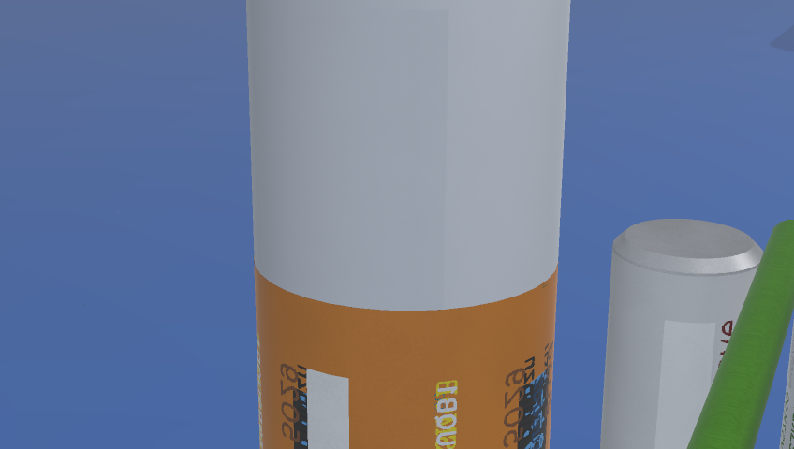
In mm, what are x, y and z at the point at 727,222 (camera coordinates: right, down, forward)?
(240, -2, 904)

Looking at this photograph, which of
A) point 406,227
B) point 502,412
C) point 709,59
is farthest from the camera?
point 709,59

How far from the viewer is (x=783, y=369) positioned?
661 mm

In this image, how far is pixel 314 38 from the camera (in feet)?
1.006

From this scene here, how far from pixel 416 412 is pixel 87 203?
65.7 centimetres

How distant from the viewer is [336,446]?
33.8cm

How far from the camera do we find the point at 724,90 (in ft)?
4.432

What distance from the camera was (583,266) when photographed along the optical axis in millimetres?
813

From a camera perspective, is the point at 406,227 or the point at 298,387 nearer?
the point at 406,227

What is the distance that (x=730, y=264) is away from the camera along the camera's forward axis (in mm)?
425

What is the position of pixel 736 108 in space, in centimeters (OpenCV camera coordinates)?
(34.4, -11.7, 126.3)

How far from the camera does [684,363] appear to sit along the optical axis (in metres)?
0.432

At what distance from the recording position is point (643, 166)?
3.447 feet

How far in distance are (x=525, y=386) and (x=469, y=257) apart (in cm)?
4.7

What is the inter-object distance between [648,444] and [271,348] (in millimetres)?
165

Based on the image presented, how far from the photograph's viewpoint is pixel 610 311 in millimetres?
452

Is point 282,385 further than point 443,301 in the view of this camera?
Yes

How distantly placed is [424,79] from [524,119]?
0.031 metres

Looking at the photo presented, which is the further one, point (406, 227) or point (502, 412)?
point (502, 412)

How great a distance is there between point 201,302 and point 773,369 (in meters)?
0.532

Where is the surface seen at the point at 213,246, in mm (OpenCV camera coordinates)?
(-125, 15, 846)

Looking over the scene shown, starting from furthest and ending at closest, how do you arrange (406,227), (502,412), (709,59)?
(709,59) → (502,412) → (406,227)

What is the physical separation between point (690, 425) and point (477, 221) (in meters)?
0.163
